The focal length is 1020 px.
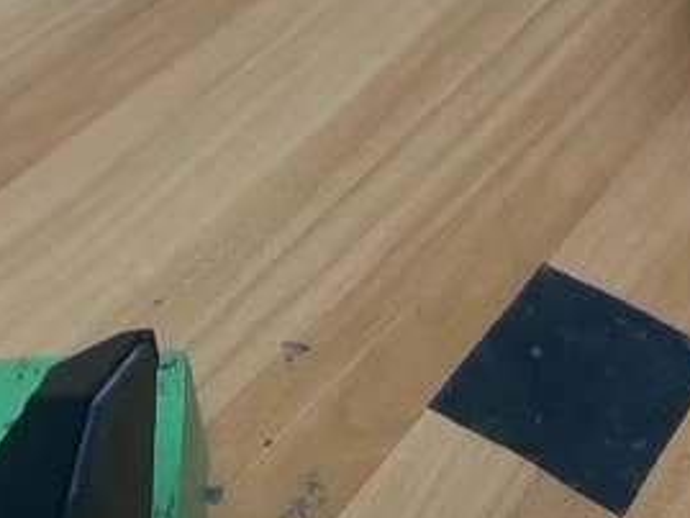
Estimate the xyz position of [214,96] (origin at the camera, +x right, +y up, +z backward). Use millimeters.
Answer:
(-39, 49, -305)

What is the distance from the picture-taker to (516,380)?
0.234m

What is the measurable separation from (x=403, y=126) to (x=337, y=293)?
66mm

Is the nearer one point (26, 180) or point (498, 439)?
point (498, 439)

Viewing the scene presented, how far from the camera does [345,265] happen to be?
259mm

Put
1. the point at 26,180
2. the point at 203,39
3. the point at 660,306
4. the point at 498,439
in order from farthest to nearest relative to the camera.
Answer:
the point at 203,39
the point at 26,180
the point at 660,306
the point at 498,439

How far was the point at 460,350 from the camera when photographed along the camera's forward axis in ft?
0.787

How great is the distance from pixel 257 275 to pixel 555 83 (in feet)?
0.377

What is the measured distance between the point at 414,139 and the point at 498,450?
10.4 centimetres

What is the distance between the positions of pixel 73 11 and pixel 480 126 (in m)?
0.142

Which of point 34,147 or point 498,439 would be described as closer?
point 498,439

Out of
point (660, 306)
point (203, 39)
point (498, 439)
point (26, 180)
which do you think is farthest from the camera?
point (203, 39)

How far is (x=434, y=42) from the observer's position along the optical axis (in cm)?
32.3

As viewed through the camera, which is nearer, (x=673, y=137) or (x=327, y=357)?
(x=327, y=357)

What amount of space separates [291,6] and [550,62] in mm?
87

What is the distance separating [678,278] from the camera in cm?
25.5

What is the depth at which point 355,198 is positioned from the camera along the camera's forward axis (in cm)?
27.5

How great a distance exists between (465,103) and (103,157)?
0.349 feet

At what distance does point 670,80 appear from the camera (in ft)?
1.013

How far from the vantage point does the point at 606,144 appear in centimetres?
28.9

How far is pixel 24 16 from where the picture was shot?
336 mm

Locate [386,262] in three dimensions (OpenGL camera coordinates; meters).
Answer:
(0.010, -0.001, -0.259)

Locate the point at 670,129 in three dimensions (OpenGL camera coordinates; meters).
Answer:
(0.093, 0.037, -0.293)
